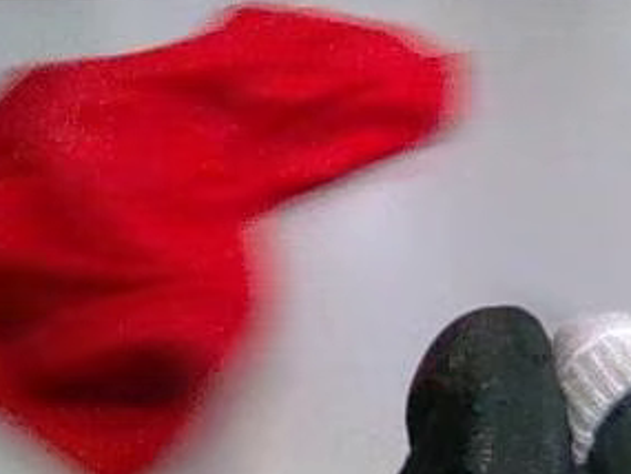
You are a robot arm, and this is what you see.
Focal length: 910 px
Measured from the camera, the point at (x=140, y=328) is 10.2 in away.
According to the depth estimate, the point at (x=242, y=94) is 16.3 in from the camera.
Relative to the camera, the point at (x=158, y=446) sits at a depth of 9.7 in.
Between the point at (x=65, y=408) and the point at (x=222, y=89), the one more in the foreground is the point at (x=65, y=408).
